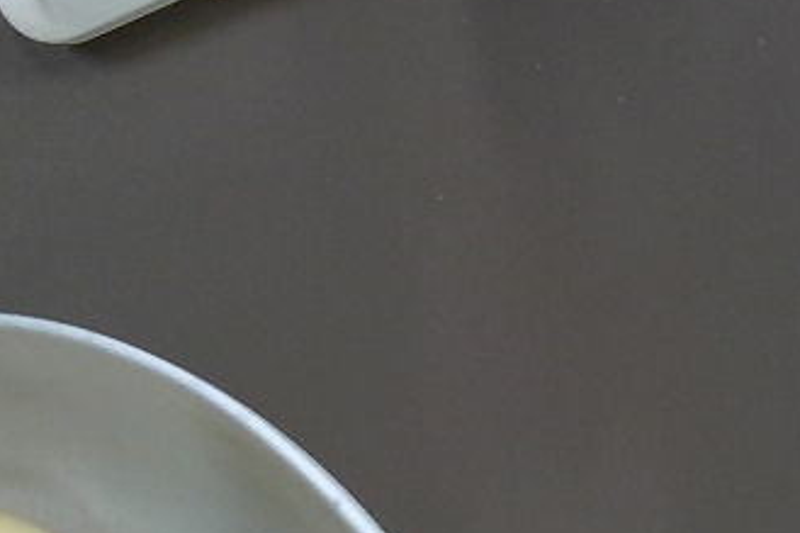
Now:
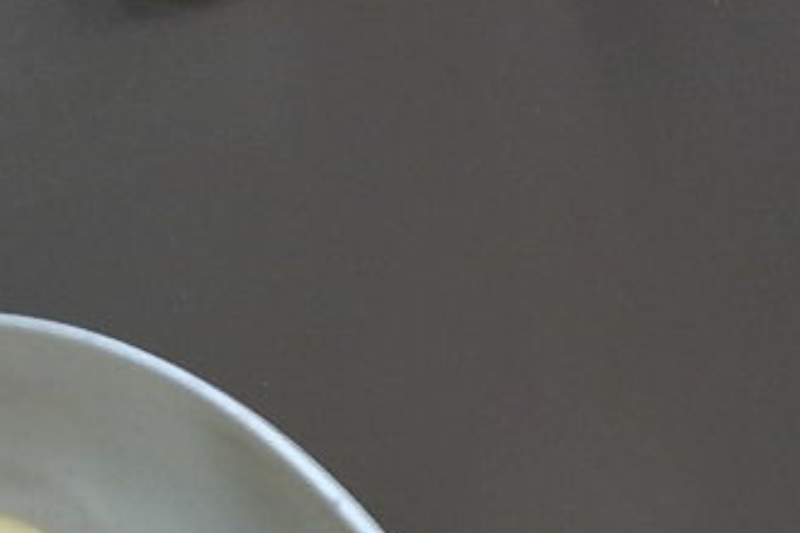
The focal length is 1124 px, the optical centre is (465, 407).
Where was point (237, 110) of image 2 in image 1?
[143, 178]
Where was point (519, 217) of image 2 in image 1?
[420, 305]
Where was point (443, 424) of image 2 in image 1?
hidden
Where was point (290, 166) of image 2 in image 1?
[195, 238]
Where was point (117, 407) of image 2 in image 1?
moved
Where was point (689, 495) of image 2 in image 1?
out of view
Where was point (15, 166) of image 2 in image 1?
out of view
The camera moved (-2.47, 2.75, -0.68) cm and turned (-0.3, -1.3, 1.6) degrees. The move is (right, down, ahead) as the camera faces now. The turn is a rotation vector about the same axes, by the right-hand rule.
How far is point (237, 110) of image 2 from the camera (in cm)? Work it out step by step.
Match in image 1: (143, 178)
Lens distortion: small
With the camera's turn undone = (143, 178) rotated by (0.3, 1.3, -1.6) degrees = (164, 182)
Disparity in x = 164 - 237 = -73 px
Pixels from centre = 164 - 465 = -301 px
Depth = (focal length * move right - pixels from centre * move ahead) / disparity = (1124 * (-2.47) - (-301) * (-0.68)) / (-73) = (-2776.28 - 204.68) / (-73) = -2980.96 / (-73) = 40.8 cm
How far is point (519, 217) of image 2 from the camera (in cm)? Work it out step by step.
Match in image 1: (420, 305)
Lens distortion: small
With the camera's turn undone = (420, 305) rotated by (0.3, 1.3, -1.6) degrees = (443, 300)
Disparity in y = 300 - 217 = 83 px
Pixels from centre = 300 - 407 = -107 px
Depth = (focal length * move down - pixels from centre * move ahead) / disparity = (1124 * 2.75 - (-107) * (-0.68)) / 83 = (3091 - 72.76) / 83 = 3018.24 / 83 = 36.4 cm
